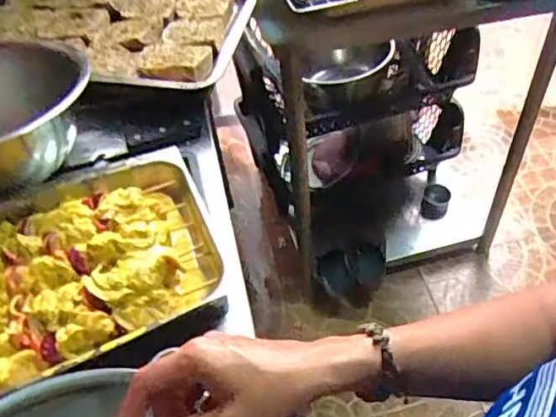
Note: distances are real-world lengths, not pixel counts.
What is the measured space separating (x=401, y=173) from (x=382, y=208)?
0.372ft

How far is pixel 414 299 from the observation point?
4.938ft

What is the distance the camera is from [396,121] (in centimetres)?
144.6

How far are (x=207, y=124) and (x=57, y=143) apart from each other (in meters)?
0.182

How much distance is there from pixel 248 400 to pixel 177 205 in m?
0.338

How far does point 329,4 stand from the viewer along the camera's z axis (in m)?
0.816

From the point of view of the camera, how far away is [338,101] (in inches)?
53.53

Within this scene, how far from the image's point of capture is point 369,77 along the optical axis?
1.352 metres

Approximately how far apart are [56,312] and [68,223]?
0.366ft

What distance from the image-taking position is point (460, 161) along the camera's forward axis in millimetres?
1774

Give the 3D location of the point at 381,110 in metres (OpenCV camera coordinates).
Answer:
(0.271, -0.247, 1.408)

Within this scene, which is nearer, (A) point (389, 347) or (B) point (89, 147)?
(A) point (389, 347)

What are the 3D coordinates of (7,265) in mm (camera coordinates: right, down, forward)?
(-258, 57, 578)

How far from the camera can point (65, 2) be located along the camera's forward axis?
0.900 metres

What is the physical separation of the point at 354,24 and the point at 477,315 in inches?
24.82

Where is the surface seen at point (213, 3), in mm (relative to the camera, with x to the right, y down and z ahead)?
(-89, -304, 874)

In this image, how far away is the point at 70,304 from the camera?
0.522 meters

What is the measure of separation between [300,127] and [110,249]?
0.650 meters

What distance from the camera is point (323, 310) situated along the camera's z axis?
146.6 centimetres
